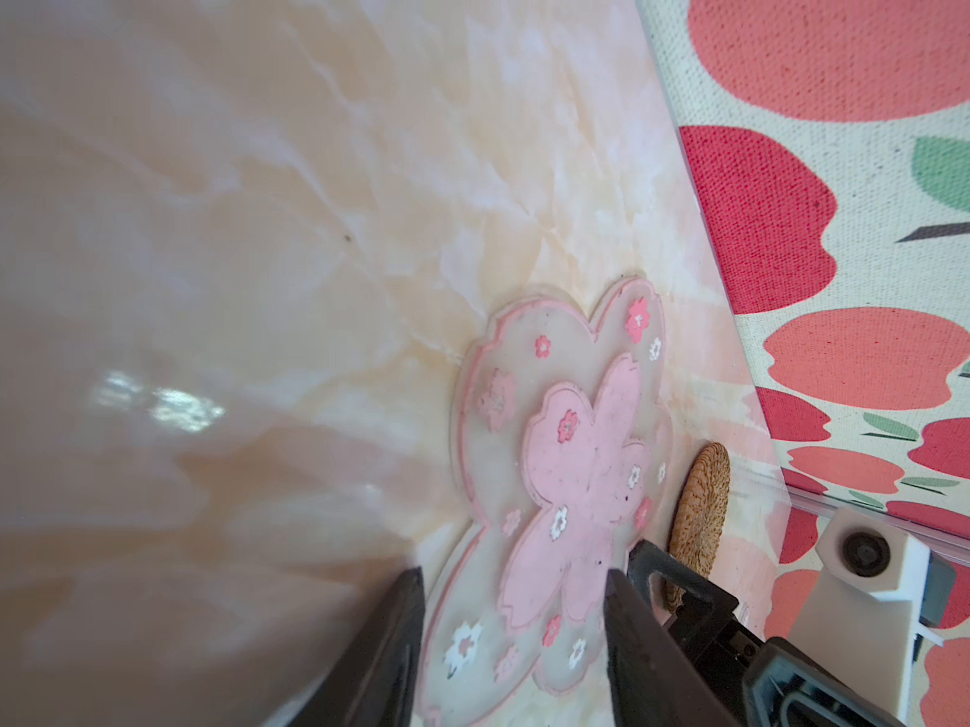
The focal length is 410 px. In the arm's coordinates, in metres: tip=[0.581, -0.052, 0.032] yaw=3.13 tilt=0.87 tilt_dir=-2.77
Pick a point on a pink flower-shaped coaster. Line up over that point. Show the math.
Pink flower-shaped coaster: pixel (568, 465)
Where the gripper would land: (455, 554)
Offset right in the picture ≈ 0.051 m
Offset up in the picture ≈ 0.007 m
Picture right, in the arm's axes = (cos(yaw), sin(yaw)) = (cos(3.13), sin(3.13)) = (-1.000, 0.012)
Picture up, in the arm's axes = (-sin(yaw), cos(yaw)) = (-0.012, -1.000)
Move = offset right × picture right + offset up × picture up = 0.051 × (-1.000, 0.012) + 0.007 × (-0.012, -1.000) = (-0.051, -0.006) m
Target = tip + move = (0.581, -0.052) + (-0.051, -0.006) = (0.530, -0.058) m
Distance to move = √((-0.051)² + (-0.006)²) = 0.051 m
Lined up already (within 0.02 m)? 0.051 ≥ 0.02, so no
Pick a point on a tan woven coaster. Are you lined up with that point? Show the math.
Tan woven coaster: pixel (701, 509)
Where the gripper would land: (455, 554)
Offset right in the picture ≈ 0.201 m
Offset up in the picture ≈ -0.072 m (measured in the arm's xy plane; from this camera angle, the point appears above the landing spot)
Picture right, in the arm's axes = (cos(yaw), sin(yaw)) = (cos(3.13), sin(3.13)) = (-1.000, 0.012)
Picture up, in the arm's axes = (-sin(yaw), cos(yaw)) = (-0.012, -1.000)
Move = offset right × picture right + offset up × picture up = 0.201 × (-1.000, 0.012) + (-0.072) × (-0.012, -1.000) = (-0.200, 0.074) m
Target = tip + move = (0.581, -0.052) + (-0.200, 0.074) = (0.381, 0.022) m
Distance to move = √((-0.200)² + 0.074²) = 0.213 m
Lined up (within 0.02 m)? 0.213 ≥ 0.02, so no
